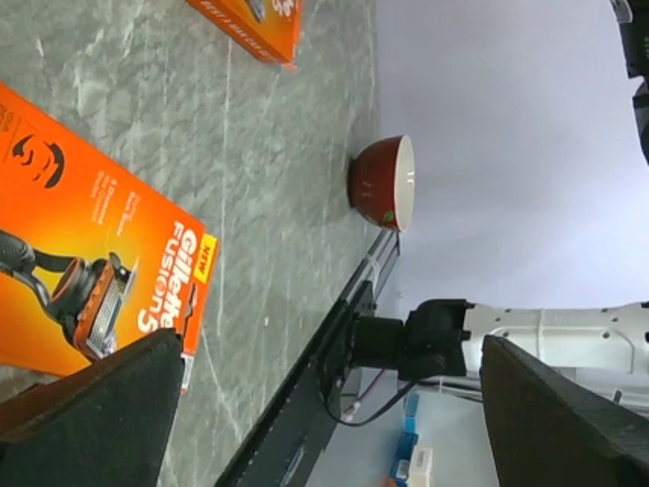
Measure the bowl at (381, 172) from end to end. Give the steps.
True size: about 10.2 cm
Endpoints: (381, 140), (381, 226)
Size in pixels = 226 - 140 = 86 px
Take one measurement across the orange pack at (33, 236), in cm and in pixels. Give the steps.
True size: about 9.9 cm
Endpoints: (12, 365), (53, 119)
Size in pixels = sqrt((53 - 12)^2 + (365 - 119)^2) = 249 px
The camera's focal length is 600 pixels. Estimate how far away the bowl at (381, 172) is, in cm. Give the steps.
Distance from the camera = focal length * true size / size in pixels = 600 * 10.2 / 86 = 71.2 cm
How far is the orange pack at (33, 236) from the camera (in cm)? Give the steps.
Distance from the camera = focal length * true size / size in pixels = 600 * 9.9 / 249 = 23.9 cm
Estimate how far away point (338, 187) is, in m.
0.676
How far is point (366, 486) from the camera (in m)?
0.883
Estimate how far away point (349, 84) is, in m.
0.688
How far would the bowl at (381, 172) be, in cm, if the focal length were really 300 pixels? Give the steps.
Distance from the camera = focal length * true size / size in pixels = 300 * 10.2 / 86 = 35.6 cm
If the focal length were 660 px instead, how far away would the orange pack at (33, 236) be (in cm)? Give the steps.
Distance from the camera = focal length * true size / size in pixels = 660 * 9.9 / 249 = 26.2 cm
